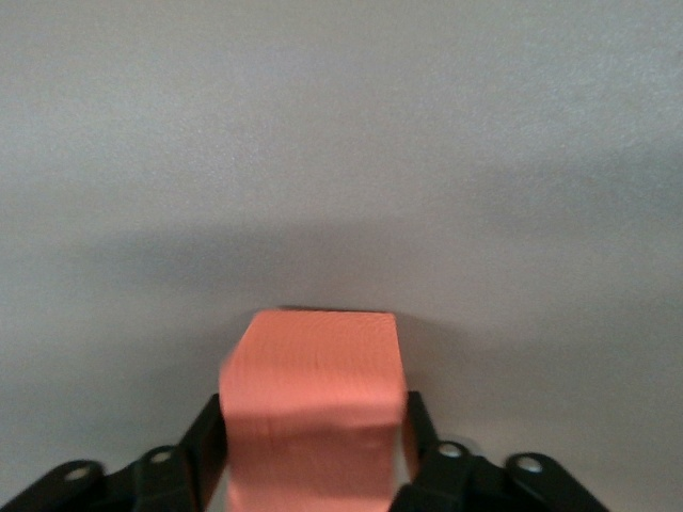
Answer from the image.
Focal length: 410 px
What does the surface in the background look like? Plain, smooth and grey
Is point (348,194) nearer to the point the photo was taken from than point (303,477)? No.
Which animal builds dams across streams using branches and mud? The beaver
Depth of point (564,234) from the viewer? 16.0 cm.
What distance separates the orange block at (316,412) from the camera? 13.4 cm.
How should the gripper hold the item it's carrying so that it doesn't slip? Firmly, by two opposite sides
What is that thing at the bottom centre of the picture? An orange block
